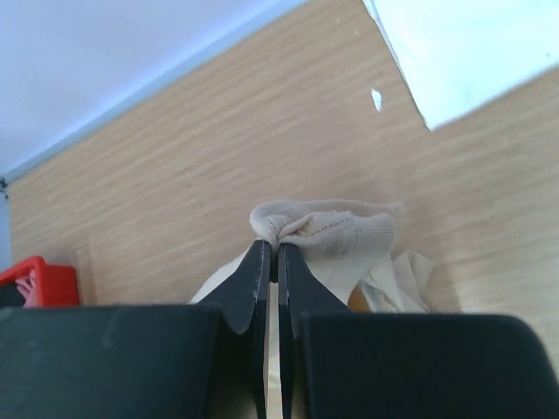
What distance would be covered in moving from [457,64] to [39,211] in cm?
79.9

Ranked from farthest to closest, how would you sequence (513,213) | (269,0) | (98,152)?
(98,152)
(269,0)
(513,213)

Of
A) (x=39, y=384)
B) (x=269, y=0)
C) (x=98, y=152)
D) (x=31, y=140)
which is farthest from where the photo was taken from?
(x=31, y=140)

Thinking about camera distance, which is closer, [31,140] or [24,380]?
[24,380]

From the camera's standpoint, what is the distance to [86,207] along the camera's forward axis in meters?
0.722

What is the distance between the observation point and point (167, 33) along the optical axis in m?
0.592

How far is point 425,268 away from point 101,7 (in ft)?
1.758

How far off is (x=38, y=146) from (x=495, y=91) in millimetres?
841

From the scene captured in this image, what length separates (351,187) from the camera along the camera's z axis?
483mm

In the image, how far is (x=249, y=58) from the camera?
0.588 meters

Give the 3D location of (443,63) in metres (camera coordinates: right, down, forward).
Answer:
(0.188, -0.168, 0.438)

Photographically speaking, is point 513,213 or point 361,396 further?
point 513,213

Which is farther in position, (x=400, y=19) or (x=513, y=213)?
(x=400, y=19)

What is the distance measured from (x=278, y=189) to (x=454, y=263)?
23.9 cm

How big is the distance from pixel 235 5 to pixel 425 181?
1.245 ft

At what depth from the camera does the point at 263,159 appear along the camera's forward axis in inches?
21.68

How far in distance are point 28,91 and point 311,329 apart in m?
0.768

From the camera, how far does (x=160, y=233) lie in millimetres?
625

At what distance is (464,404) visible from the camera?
0.099 feet

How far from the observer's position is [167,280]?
60.5 cm

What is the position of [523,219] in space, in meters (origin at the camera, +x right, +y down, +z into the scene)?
(0.249, 0.011, 0.392)

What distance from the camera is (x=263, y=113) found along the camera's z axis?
0.562 metres

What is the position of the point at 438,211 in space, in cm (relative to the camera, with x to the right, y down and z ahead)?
(17.7, 0.3, 43.2)
